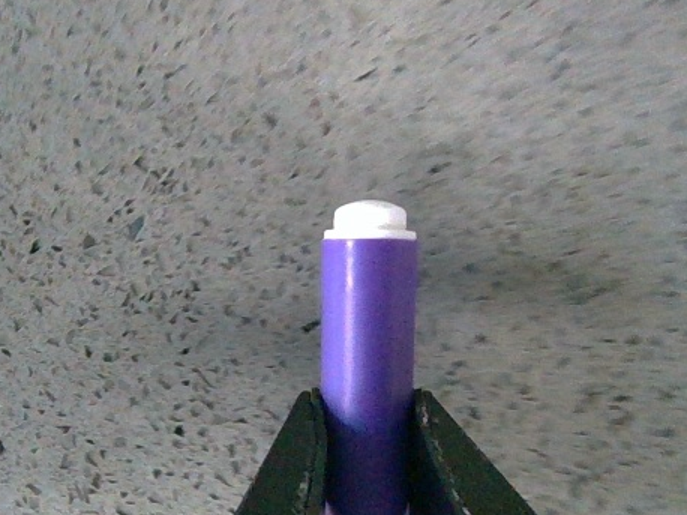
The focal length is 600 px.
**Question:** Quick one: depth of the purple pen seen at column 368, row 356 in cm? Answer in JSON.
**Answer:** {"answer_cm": 9.0}

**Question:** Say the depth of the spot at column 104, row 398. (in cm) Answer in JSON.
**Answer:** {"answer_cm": 11.6}

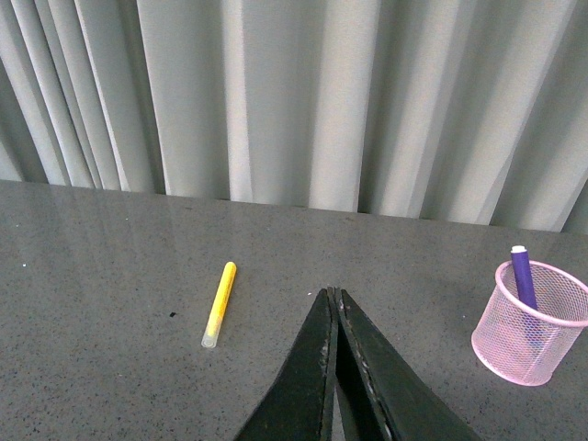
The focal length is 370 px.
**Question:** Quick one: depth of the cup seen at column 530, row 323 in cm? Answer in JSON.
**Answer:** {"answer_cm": 33.2}

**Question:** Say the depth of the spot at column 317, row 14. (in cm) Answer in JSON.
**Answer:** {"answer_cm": 50.7}

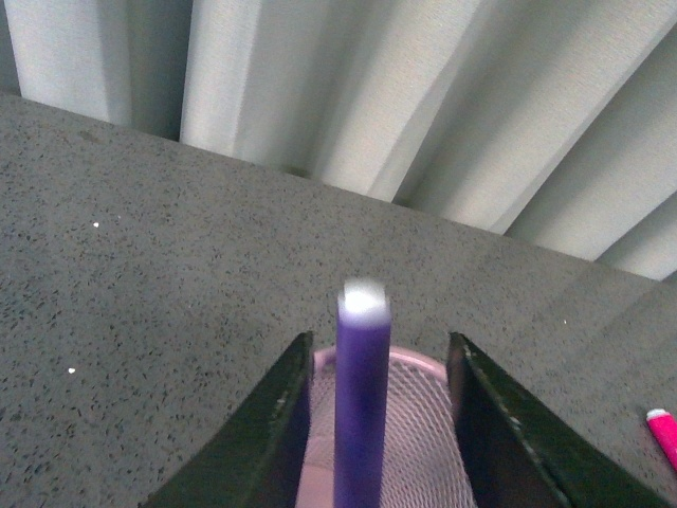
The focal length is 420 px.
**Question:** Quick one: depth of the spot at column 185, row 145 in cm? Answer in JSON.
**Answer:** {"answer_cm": 34.9}

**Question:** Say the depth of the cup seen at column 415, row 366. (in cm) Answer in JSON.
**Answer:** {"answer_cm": 13.0}

